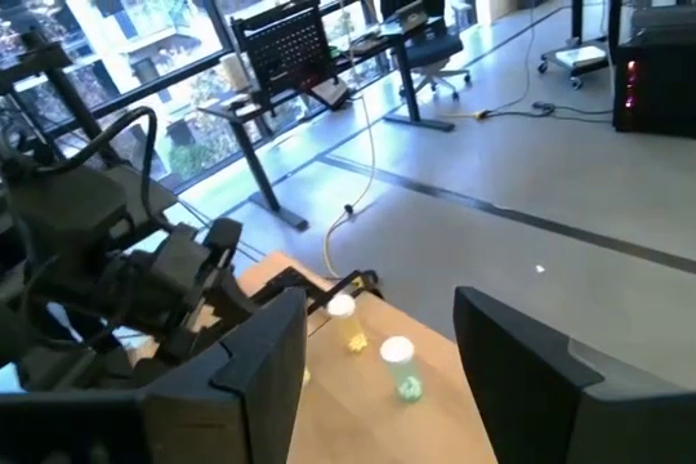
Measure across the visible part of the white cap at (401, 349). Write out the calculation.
Real size ≈ 2.8 cm
Endpoints: (380, 349), (414, 349)
Apparent size = 414 - 380 = 34 px
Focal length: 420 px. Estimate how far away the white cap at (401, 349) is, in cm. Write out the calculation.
Distance = focal length * real size / apparent size = 420 * 2.8 / 34 = 34.6 cm
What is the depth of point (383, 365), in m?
0.414
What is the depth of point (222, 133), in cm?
377.0
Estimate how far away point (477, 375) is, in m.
0.092
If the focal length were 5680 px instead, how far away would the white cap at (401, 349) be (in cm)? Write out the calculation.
Distance = focal length * real size / apparent size = 5680 * 2.8 / 34 = 467.8 cm
